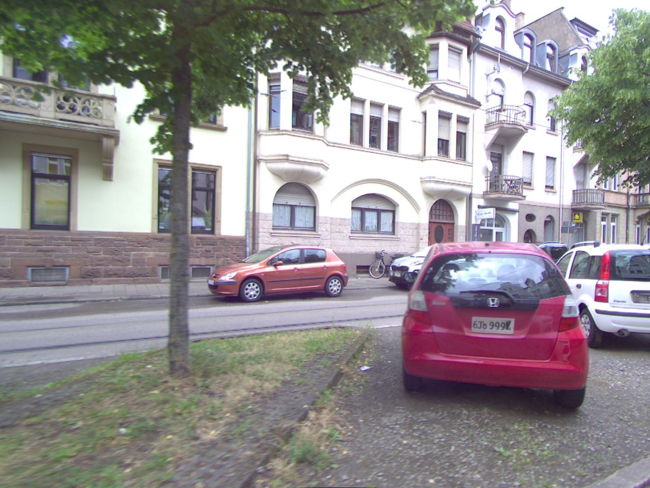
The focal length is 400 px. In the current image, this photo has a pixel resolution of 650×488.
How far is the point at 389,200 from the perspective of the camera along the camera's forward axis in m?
18.6

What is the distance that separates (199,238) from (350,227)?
260 inches

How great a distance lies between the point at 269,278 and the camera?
11.0 meters

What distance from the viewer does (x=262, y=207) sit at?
598 inches

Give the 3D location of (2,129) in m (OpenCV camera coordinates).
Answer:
(-9.15, -3.13, 11.68)

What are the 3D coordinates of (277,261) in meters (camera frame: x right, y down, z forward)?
(-1.32, 0.47, 11.19)

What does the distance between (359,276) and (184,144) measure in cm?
1335

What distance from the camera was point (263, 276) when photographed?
10.9 metres

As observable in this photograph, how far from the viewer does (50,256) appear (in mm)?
12158

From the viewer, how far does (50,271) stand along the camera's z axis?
12286 millimetres

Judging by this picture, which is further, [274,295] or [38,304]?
[274,295]

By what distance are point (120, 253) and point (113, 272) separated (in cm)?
61

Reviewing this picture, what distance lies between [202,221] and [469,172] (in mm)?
13333

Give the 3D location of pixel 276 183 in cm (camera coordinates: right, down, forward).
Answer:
(-186, -224, 1541)

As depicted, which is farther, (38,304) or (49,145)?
(49,145)

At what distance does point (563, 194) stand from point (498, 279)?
23.8 metres

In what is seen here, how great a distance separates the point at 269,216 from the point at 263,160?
2.06 m

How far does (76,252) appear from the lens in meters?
12.4

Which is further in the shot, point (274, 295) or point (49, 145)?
point (49, 145)

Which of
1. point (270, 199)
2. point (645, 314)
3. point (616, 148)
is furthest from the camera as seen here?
point (270, 199)

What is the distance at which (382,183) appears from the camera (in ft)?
59.1

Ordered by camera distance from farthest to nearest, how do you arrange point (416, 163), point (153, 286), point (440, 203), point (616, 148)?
point (440, 203), point (416, 163), point (153, 286), point (616, 148)

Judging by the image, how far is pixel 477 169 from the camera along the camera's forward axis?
2069 cm
